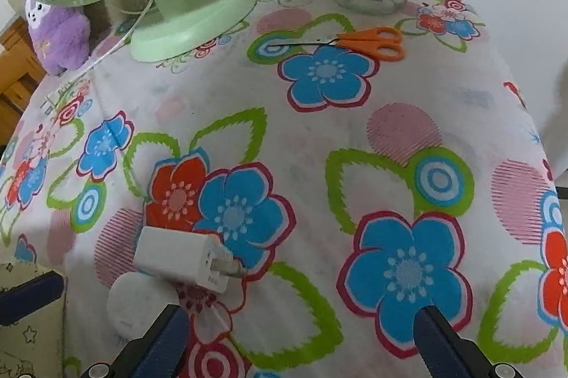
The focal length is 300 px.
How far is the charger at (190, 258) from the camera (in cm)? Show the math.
True size ~ 2.7 cm
Edge pixels: (184, 283), (198, 232)
Size in the image = sqrt((198 - 184)**2 + (283 - 232)**2) = 53 px
Distance = focal length * true size / size in the image = 300 * 2.7 / 53 = 15.3 cm
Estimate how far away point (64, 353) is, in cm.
17.2
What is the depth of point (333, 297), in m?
0.163
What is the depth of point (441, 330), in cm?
9.0
